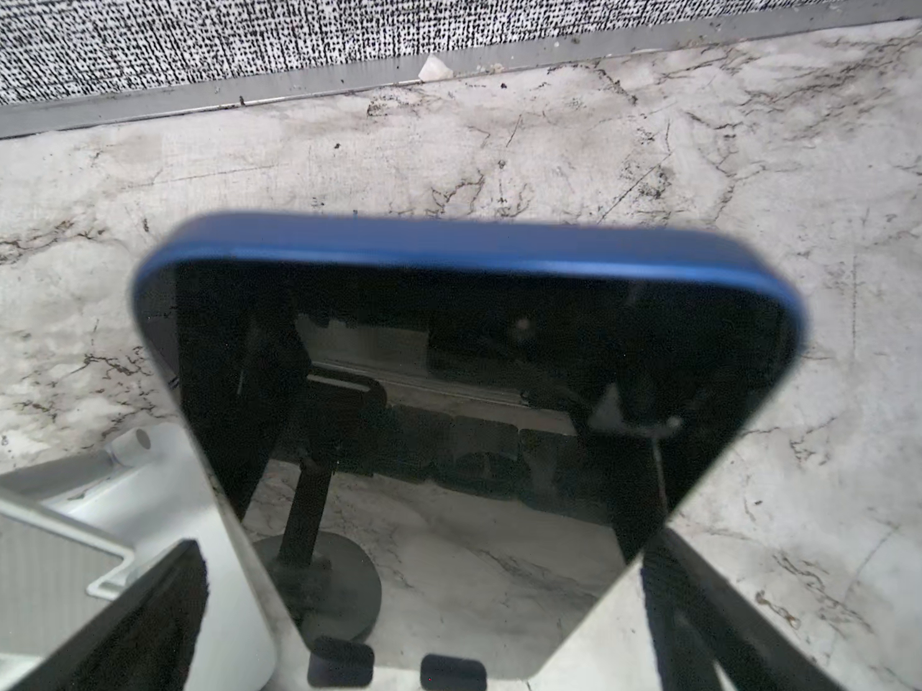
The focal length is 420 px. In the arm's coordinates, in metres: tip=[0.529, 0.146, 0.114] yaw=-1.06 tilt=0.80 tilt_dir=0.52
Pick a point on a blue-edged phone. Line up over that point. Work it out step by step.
Blue-edged phone: at (477, 365)
Going straight down, the gripper lands at: (400, 525)
Error right in the picture ≈ 0.010 m
Error up in the picture ≈ 0.028 m
Picture right, in the arm's axes = (cos(yaw), sin(yaw)) = (cos(-1.06), sin(-1.06)) = (0.489, -0.872)
Picture up, in the arm's axes = (-sin(yaw), cos(yaw)) = (0.872, 0.489)
Move = error right * picture right + error up * picture up = 0.010 * (0.489, -0.872) + 0.028 * (0.872, 0.489) = (0.029, 0.005) m
Target = tip + move = (0.529, 0.146) + (0.029, 0.005) = (0.558, 0.151) m
Distance to move = sqrt(0.029^2 + 0.005^2) = 0.029 m
Lined up before the move (within 0.02 m)? 0.029 >= 0.02, so no
